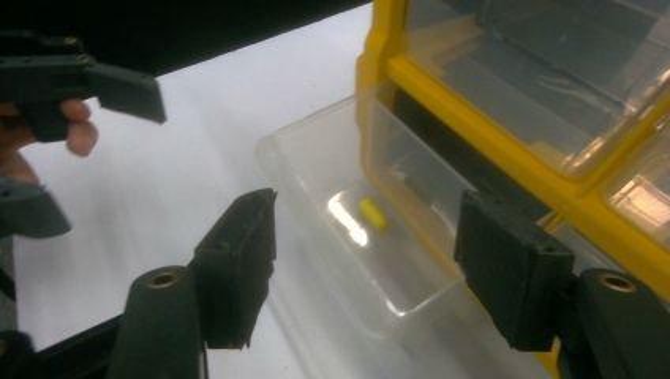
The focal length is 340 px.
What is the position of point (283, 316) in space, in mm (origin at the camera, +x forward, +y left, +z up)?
(231, 34, -86)

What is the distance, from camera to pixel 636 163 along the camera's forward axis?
0.121 meters

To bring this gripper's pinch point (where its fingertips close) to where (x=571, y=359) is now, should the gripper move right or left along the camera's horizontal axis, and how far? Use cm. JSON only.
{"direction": "right", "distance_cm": 3.6}

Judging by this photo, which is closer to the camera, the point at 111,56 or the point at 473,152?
the point at 473,152

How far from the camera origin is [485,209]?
3.40 inches

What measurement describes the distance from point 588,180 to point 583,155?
0.010 meters

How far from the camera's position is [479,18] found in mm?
153

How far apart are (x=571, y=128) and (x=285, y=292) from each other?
19.2 cm

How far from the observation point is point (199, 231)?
27.2cm

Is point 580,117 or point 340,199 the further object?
point 340,199

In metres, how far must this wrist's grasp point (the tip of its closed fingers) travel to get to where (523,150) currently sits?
0.092

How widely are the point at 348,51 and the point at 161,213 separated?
28.4 cm

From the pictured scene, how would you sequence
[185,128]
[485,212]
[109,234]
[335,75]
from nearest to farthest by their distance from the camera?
[485,212], [109,234], [185,128], [335,75]

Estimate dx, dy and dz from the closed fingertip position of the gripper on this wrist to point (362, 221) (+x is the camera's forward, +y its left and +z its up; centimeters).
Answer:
(16.0, -1.3, -1.9)

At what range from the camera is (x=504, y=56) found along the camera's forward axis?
149 mm

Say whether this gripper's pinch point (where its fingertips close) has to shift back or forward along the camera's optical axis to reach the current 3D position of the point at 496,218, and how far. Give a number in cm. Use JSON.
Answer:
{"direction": "back", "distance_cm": 3.1}

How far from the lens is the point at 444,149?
0.198 m

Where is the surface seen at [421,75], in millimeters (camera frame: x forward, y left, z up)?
(192, -49, 64)

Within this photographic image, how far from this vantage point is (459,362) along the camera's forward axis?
0.693ft

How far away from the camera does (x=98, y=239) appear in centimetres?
27.1

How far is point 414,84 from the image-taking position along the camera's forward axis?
19.2cm

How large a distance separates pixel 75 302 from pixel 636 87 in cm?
33.1

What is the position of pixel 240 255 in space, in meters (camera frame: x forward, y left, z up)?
(0.068, 0.018, -0.013)

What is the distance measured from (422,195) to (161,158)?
24.3cm

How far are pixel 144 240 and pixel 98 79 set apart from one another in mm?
136

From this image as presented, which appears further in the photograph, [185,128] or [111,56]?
[111,56]

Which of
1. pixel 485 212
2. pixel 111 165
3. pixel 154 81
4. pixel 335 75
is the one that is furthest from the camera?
pixel 335 75
